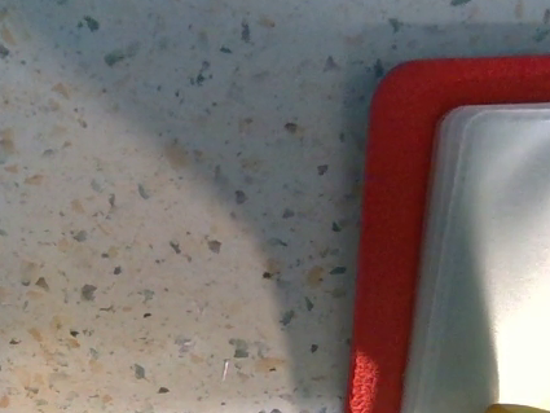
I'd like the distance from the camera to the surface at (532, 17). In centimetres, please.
About 8.1 centimetres.
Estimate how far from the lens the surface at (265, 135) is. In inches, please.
About 3.2 inches.
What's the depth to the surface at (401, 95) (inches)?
The surface at (401, 95) sits about 3.1 inches away.
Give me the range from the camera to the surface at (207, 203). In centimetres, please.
Depth: 8.4 centimetres.
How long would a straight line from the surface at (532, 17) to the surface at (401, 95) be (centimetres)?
Looks like 2.2 centimetres.
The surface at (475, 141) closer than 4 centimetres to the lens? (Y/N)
N
